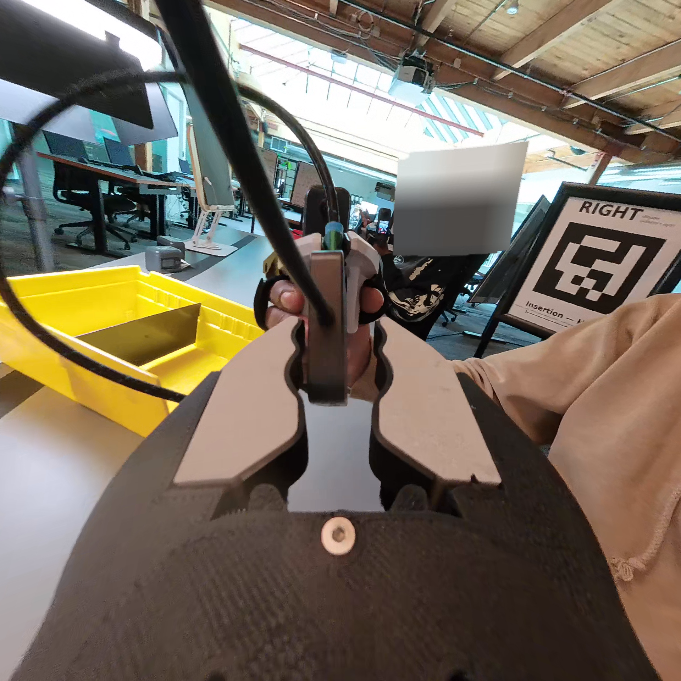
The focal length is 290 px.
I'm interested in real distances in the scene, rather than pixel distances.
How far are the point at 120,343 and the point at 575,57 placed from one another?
588.3 centimetres

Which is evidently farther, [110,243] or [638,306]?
[110,243]

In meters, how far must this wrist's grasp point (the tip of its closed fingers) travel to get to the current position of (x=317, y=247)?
0.042

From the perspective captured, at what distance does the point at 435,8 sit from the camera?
334.9 centimetres

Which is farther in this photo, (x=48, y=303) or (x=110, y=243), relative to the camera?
(x=110, y=243)

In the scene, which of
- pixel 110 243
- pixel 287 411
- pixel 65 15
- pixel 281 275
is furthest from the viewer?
pixel 110 243

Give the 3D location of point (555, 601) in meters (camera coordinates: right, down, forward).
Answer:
(0.032, 0.039, 0.043)

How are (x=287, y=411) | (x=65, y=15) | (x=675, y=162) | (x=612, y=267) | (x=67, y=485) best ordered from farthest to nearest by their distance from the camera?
(x=675, y=162) > (x=612, y=267) > (x=65, y=15) > (x=67, y=485) > (x=287, y=411)

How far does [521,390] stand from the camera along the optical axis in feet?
1.224

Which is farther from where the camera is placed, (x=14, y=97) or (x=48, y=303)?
(x=14, y=97)

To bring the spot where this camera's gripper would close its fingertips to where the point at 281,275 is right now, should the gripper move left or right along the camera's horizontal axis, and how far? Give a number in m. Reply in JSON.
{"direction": "left", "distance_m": 0.041}

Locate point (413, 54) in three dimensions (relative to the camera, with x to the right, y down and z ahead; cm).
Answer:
(93.6, -365.2, 365.2)

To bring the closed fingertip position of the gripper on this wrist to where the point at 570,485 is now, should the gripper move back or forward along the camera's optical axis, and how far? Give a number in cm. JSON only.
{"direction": "forward", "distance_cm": 16.4}

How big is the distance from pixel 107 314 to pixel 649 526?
719 millimetres

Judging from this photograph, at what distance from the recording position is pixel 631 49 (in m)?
3.296

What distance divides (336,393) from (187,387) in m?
0.357

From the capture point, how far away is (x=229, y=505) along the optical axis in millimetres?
62

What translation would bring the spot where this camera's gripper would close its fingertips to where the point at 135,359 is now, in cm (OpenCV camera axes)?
(-28.4, 3.6, 25.3)

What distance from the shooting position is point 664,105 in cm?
389.3

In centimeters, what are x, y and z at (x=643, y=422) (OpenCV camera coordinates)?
(28.9, 7.9, 27.2)

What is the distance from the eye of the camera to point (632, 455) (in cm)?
26.9

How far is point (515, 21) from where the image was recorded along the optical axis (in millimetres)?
3392

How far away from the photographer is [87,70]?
0.314 metres

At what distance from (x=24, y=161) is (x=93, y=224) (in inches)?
113.90

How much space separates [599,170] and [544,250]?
6265 mm

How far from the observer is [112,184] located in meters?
3.070

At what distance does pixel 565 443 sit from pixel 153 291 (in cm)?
63.7
